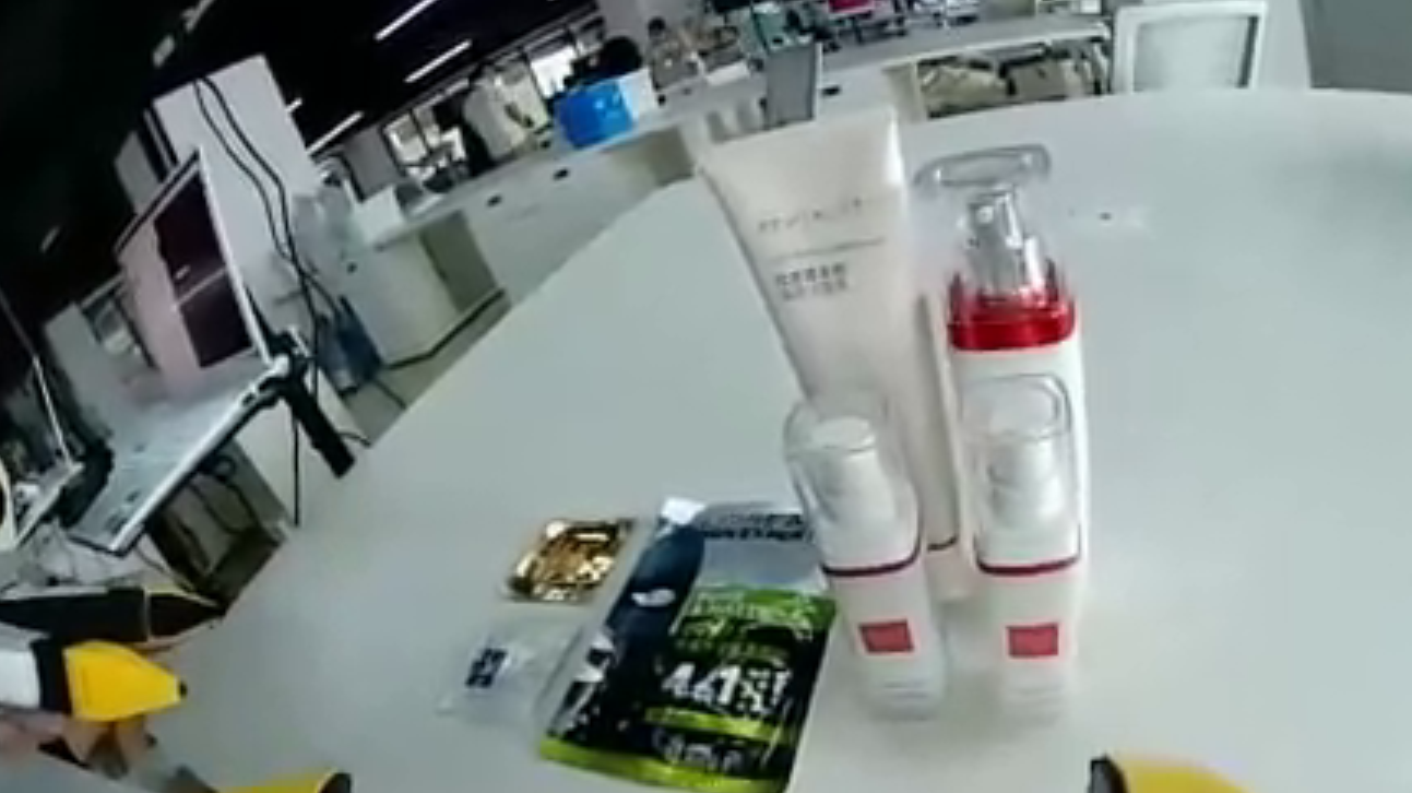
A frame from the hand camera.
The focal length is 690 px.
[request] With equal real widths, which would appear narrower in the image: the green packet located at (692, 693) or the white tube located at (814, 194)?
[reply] the green packet
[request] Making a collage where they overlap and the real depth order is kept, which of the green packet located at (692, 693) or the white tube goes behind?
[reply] the green packet
